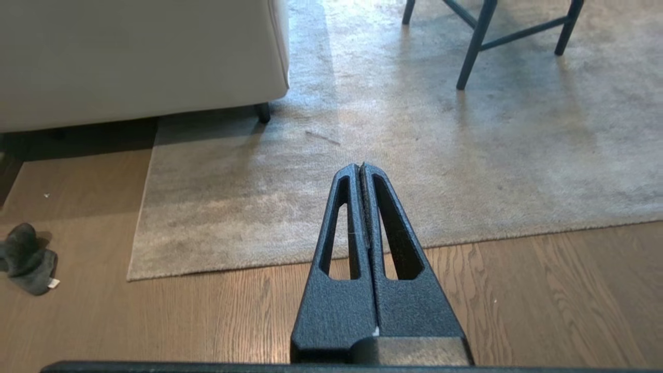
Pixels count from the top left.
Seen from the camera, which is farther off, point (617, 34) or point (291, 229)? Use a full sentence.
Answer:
Seen from the camera, of point (617, 34) and point (291, 229) the further one is point (617, 34).
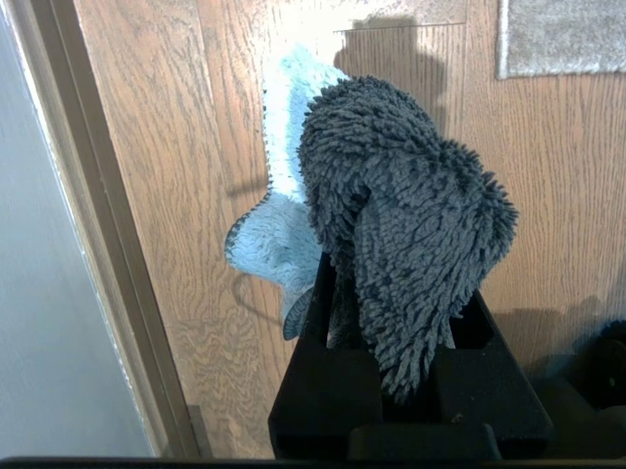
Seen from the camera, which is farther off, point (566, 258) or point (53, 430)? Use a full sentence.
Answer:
Seen from the camera, of point (566, 258) and point (53, 430) the further one is point (566, 258).
